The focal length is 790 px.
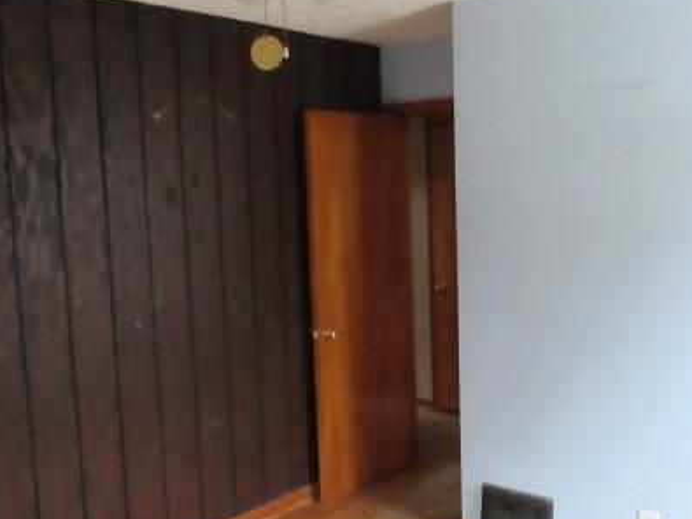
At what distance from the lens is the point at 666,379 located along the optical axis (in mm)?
2802

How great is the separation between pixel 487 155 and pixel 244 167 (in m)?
1.07

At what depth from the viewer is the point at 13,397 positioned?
8.92 ft

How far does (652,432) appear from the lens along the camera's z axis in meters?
2.85

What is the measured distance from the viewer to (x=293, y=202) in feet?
12.4

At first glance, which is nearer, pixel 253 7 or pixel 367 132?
pixel 253 7

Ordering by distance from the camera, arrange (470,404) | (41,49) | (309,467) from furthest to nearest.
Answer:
(309,467)
(470,404)
(41,49)

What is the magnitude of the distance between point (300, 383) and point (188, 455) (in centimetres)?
74

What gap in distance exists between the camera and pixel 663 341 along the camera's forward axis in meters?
2.80

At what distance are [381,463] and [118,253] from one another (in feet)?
6.19

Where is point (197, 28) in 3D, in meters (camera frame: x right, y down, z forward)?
(-0.61, -0.94, 3.27)

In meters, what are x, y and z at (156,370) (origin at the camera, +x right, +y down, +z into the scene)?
(-0.76, 0.45, 3.17)

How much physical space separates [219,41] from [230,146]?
0.44 metres

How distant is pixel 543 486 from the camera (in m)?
3.13

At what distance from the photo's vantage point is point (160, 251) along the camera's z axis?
3177mm

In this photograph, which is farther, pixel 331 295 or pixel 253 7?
pixel 331 295

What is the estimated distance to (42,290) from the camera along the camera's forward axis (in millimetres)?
2802

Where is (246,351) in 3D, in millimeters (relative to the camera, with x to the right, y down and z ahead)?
(-450, 416, 3550)

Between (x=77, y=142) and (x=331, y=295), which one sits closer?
(x=77, y=142)

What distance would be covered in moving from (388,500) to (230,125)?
6.40 ft

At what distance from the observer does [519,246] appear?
3.11m

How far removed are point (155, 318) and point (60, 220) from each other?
22.0 inches

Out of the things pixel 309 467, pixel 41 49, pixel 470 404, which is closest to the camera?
pixel 41 49
